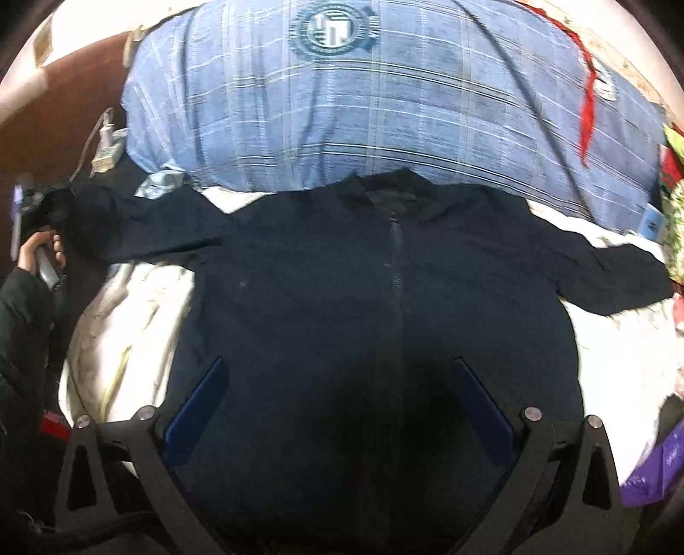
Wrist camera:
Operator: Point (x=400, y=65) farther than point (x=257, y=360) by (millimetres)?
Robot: 68 mm behind.
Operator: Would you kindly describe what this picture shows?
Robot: A dark zip-up garment is spread out with its sleeves extended on a pale surface, with a blue plaid fabric bundle behind it, gripper jaws in the foreground and a person's hand at the left.
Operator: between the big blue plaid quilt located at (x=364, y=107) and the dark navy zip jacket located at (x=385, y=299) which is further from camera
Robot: The big blue plaid quilt.
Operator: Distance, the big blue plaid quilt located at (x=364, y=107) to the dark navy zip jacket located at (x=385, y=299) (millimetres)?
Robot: I'd say 330 mm.
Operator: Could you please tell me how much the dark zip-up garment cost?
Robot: I can't tell from the photo.
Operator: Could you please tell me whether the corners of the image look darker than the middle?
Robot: Yes, the corners look darker.
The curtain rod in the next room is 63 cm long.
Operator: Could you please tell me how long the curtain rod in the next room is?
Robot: 63 cm
